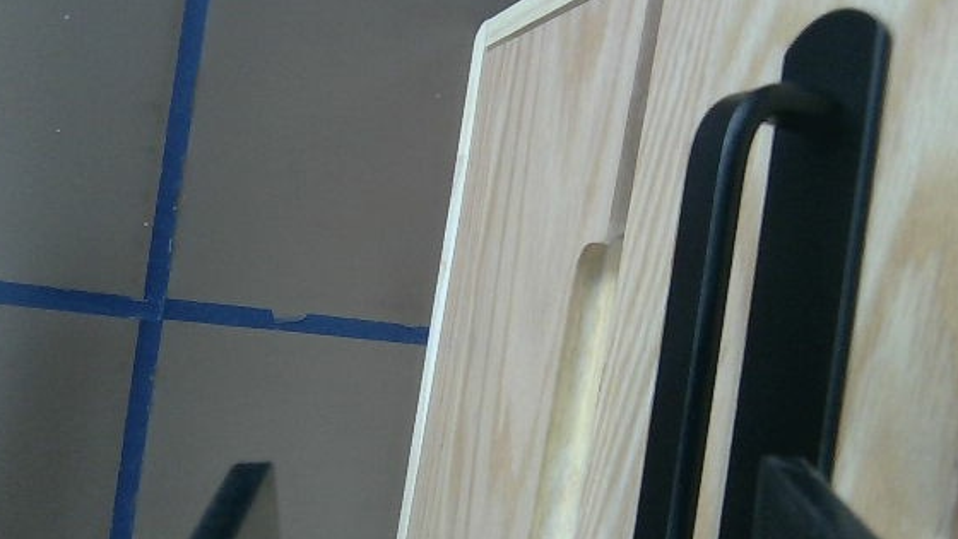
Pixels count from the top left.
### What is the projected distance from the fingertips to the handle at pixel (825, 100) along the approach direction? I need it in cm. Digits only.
3.6

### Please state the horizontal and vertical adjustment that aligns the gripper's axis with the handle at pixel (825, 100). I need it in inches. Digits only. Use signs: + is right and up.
[2.7, 3.0]

